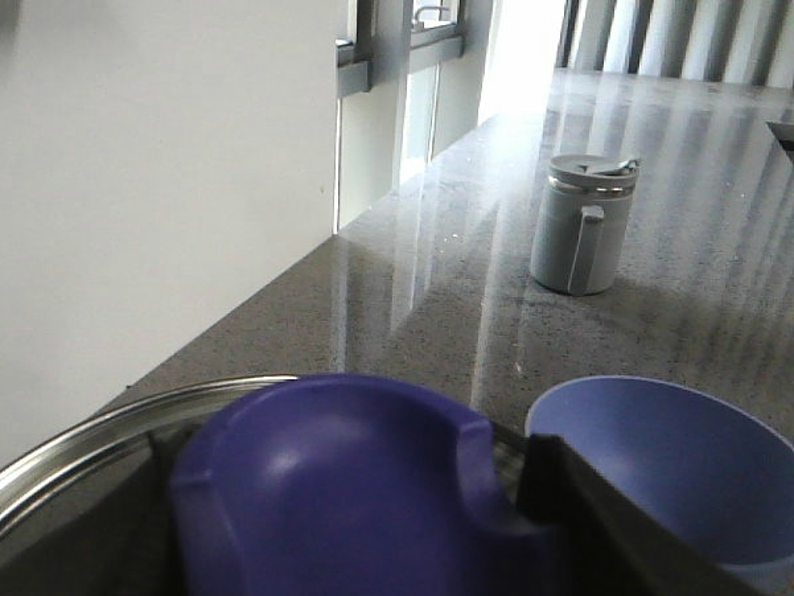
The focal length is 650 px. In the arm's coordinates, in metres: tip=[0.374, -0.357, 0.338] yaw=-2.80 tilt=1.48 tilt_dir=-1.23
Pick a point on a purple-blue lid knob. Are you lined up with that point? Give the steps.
Purple-blue lid knob: at (345, 517)
Spot straight below the gripper: (369, 475)
Gap right in the image ≈ -0.004 m
Gap up in the image ≈ -0.021 m
Image right, in the arm's axes = (cos(yaw), sin(yaw)) = (cos(-2.80), sin(-2.80)) = (-0.942, -0.335)
Image up, in the arm's axes = (-sin(yaw), cos(yaw)) = (0.335, -0.942)
Move = gap right × image right + gap up × image up = -0.004 × (-0.942, -0.335) + (-0.021) × (0.335, -0.942) = (-0.003, 0.021) m
New position = tip + move = (0.374, -0.357) + (-0.003, 0.021) = (0.371, -0.336) m
Length of the move = √((-0.003)² + 0.021²) = 0.021 m
Lined up (within 0.02 m)? 0.021 ≥ 0.02, so no
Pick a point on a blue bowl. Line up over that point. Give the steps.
Blue bowl: at (688, 464)
Spot straight below the gripper: (369, 475)
Gap right in the image ≈ 0.191 m
Gap up in the image ≈ 0.212 m
Image right, in the arm's axes = (cos(yaw), sin(yaw)) = (cos(-2.80), sin(-2.80)) = (-0.942, -0.335)
Image up, in the arm's axes = (-sin(yaw), cos(yaw)) = (0.335, -0.942)
Move = gap right × image right + gap up × image up = 0.191 × (-0.942, -0.335) + 0.212 × (0.335, -0.942) = (-0.109, -0.264) m
New position = tip + move = (0.374, -0.357) + (-0.109, -0.264) = (0.265, -0.621) m
Length of the move = √((-0.109)² + (-0.264)²) = 0.286 m
Lined up to begin with (within 0.02 m)? 0.286 ≥ 0.02, so no
